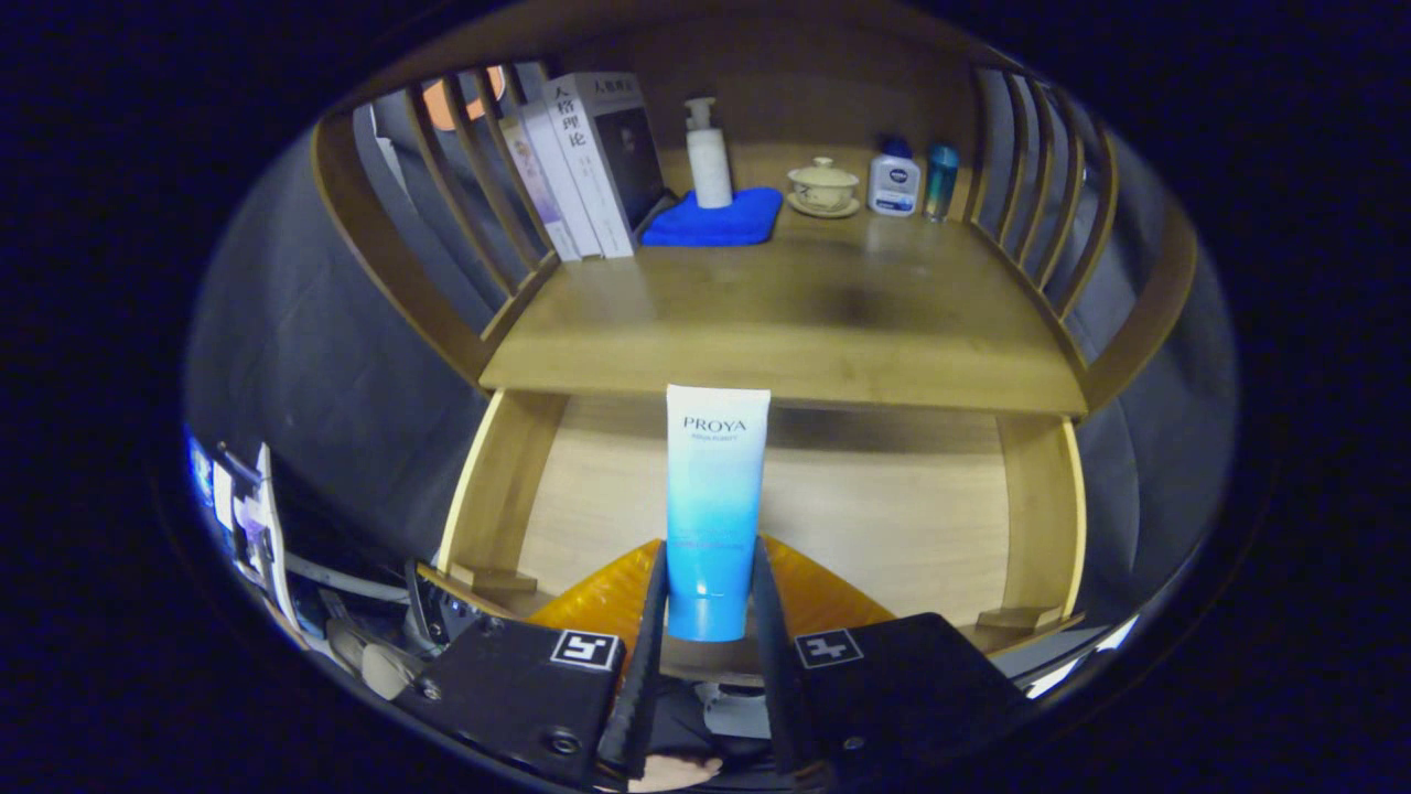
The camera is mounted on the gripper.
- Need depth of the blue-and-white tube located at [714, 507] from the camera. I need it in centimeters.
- Approximately 12cm.
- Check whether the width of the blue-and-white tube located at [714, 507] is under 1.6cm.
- No.
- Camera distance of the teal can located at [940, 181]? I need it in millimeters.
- Approximately 287mm.
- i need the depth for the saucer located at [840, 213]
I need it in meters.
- Approximately 0.34m.
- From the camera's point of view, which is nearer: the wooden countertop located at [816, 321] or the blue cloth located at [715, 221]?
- The wooden countertop.
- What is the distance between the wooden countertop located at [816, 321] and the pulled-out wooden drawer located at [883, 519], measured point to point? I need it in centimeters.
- Approximately 20cm.
